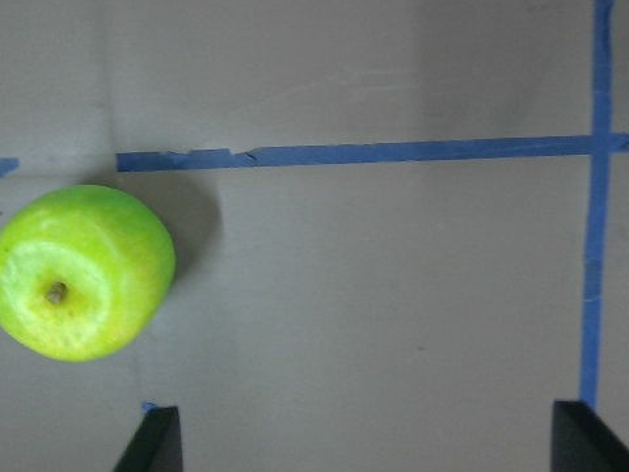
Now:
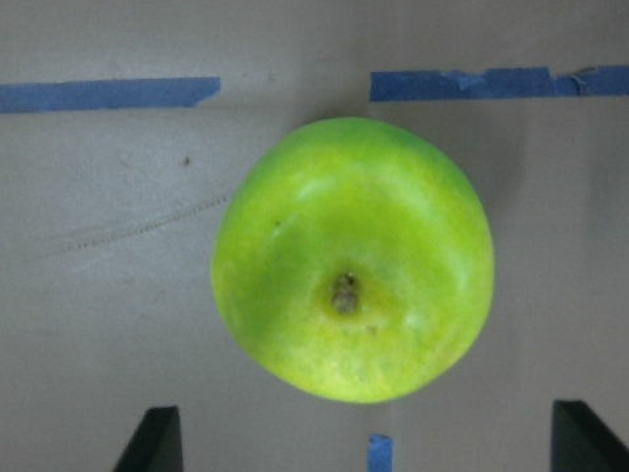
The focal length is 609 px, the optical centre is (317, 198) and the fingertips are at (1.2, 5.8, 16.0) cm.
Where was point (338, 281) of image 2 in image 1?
[52, 285]
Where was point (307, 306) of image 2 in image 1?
[33, 300]
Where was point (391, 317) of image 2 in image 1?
[81, 306]
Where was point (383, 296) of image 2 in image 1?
[77, 293]
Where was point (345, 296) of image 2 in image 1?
[54, 294]
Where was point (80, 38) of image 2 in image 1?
out of view
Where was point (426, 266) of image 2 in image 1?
[100, 275]
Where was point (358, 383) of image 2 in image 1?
[65, 346]
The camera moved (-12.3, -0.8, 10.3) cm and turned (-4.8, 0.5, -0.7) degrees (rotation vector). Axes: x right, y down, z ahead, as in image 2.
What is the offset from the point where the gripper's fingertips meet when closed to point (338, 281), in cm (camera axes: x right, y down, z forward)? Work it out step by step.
In image 1: (52, 285)
Lens distortion: small
Corrected for the turn = (52, 285) rotated by (4.8, -0.5, 0.7) degrees = (47, 230)
Shift in x = 47 - 338 = -291 px
Pixels from centre = 47 - 317 = -270 px
Depth = (focal length * move right - pixels from centre * move ahead) / shift = (609 * (-12.3) - (-270) * 10.3) / (-291) = (-7490.7 - (-2781)) / (-291) = -4709.7 / (-291) = 16.2 cm
Right of the camera = (x - centre x) * depth / focal length = (338 - 317) * 16.2 / 609 = 0.6 cm
Down from the camera = (y - centre y) * depth / focal length = (281 - 198) * 16.2 / 609 = 2.2 cm
From the fingertips = (right, down, depth) - fingertips = (0.6, 2.2, 16.2) - (1.2, 5.8, 16.0) = (-0.6, -3.6, 0.2) cm
Would closing now pinch that exact spot? no
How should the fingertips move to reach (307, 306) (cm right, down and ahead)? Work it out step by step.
In image 1: (33, 300)
Lens distortion: small
Corrected for the turn = (33, 300) rotated by (4.8, -0.5, 0.7) degrees = (29, 245)
Shift in x = 29 - 307 = -278 px
Pixels from centre = 29 - 317 = -288 px
Depth = (focal length * move right - pixels from centre * move ahead) / shift = (609 * (-12.3) - (-288) * 10.3) / (-278) = (-7490.7 - (-2966.4)) / (-278) = -4524.3 / (-278) = 16.3 cm
Right of the camera = (x - centre x) * depth / focal length = (307 - 317) * 16.3 / 609 = -0.3 cm
Down from the camera = (y - centre y) * depth / focal length = (306 - 198) * 16.3 / 609 = 2.9 cm
From the fingertips = (right, down, depth) - fingertips = (-0.3, 2.9, 16.3) - (1.2, 5.8, 16.0) = (-1.5, -2.9, 0.3) cm
Would closing now pinch that exact spot? no
